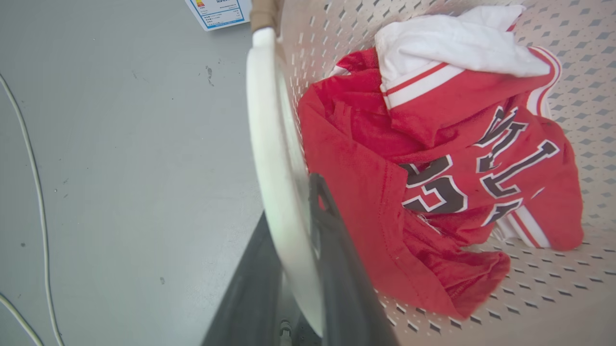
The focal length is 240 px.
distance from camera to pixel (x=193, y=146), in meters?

Approximately 0.280 meters.

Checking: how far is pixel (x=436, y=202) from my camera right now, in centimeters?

Approximately 18.9 centimeters.

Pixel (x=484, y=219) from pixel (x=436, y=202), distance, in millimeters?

Approximately 44 millimeters.

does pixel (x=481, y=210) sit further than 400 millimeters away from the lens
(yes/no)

No.

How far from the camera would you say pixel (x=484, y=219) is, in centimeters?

Approximately 19.0 centimeters.

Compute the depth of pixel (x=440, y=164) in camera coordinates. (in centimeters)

Approximately 18.4 centimeters.

